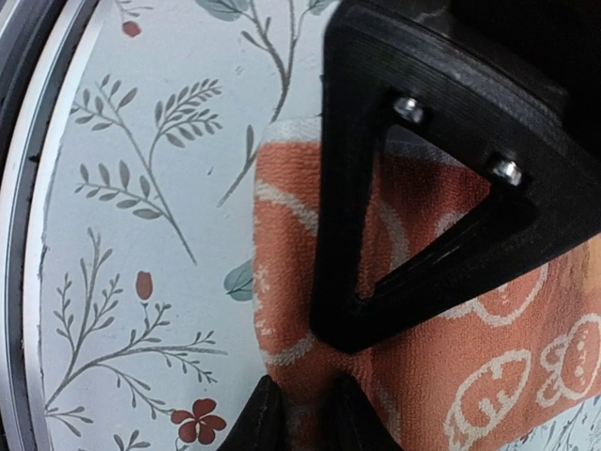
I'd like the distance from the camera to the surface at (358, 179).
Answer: approx. 62 millimeters
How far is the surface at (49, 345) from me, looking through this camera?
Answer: approx. 76 millimeters
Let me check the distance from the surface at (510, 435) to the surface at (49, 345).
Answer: approx. 190 millimeters
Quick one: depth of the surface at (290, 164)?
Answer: approx. 90 millimeters
